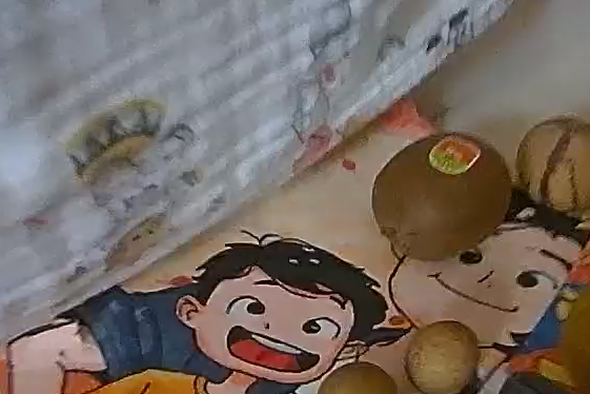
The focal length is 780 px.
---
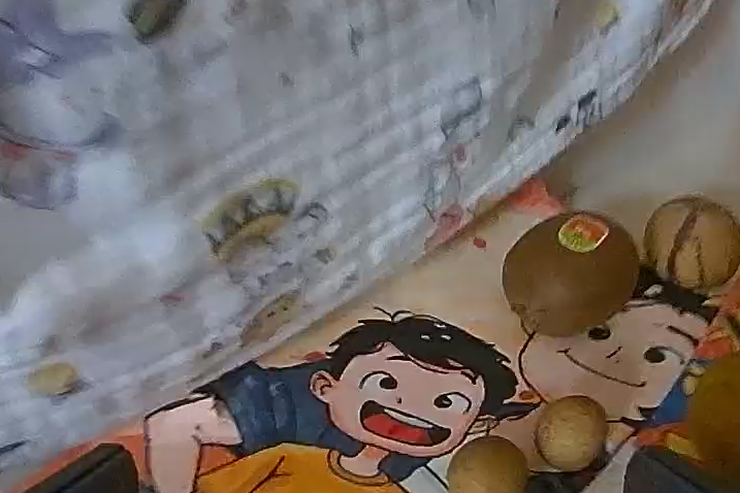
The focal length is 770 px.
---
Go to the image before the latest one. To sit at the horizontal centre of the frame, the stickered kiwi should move left.
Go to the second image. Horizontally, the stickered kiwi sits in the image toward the right.
